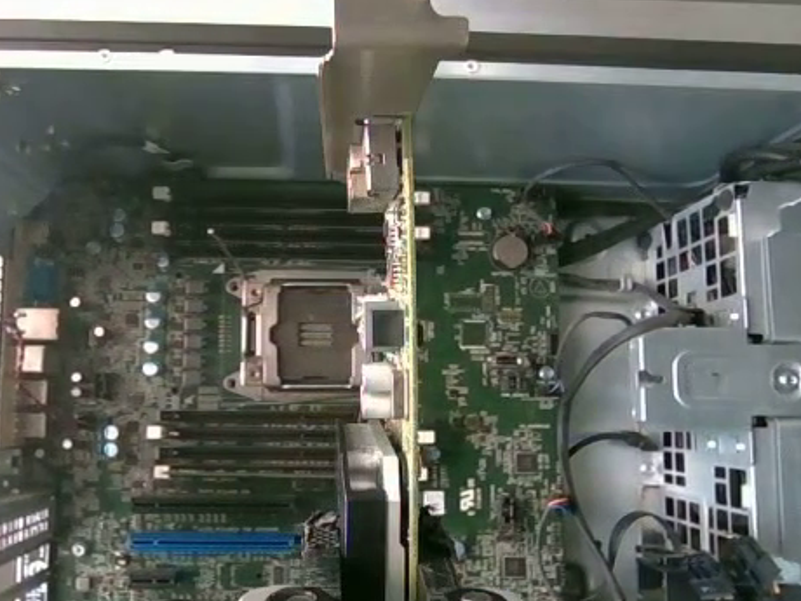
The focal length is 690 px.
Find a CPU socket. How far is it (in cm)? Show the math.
Position in the image: (302, 351)
Endpoints: (301, 400), (304, 271)
Size in pixels = √((304 − 301)² + (400 − 271)²) = 129 px
True size ≈ 7.4 cm
Depth = focal length × true size ÷ size in pixels = 690 × 7.4 ÷ 129 = 39.6 cm
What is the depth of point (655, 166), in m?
0.376
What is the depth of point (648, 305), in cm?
41.6
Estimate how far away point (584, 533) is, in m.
0.374
